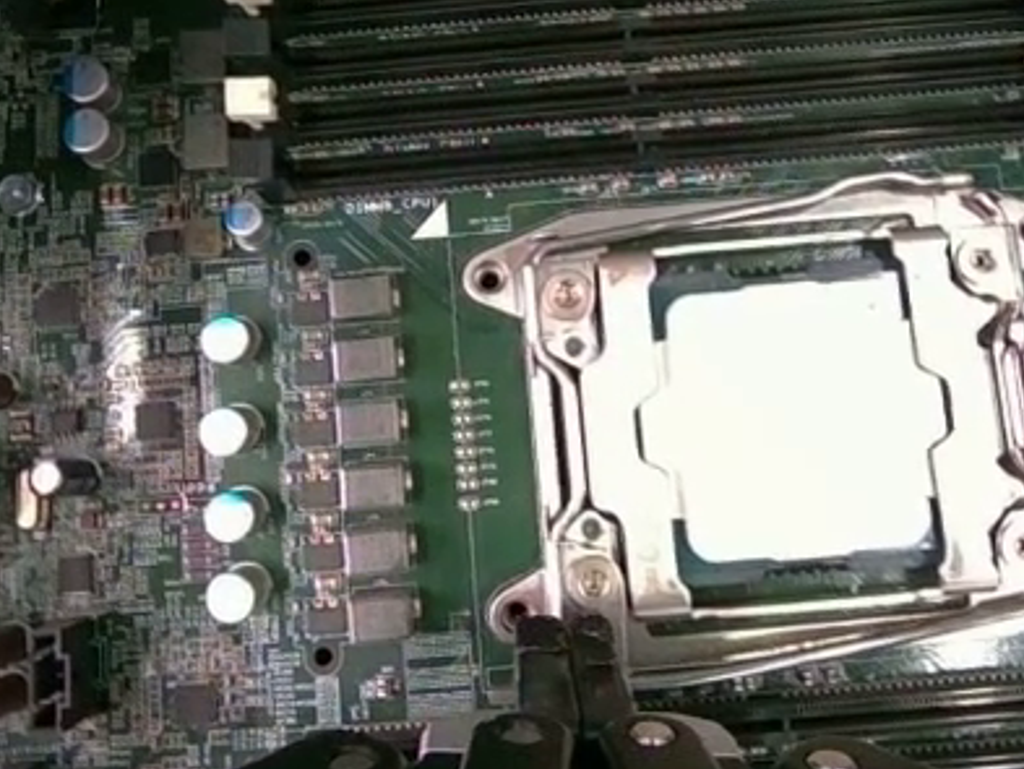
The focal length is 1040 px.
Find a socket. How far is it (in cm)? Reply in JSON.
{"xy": [962, 556], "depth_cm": 16.2}
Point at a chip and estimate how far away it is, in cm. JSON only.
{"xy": [806, 413], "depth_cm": 16.5}
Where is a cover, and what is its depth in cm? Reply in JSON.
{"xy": [616, 402], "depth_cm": 16.8}
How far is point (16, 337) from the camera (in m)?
0.178
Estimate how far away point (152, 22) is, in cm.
18.7
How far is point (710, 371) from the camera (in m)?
0.167
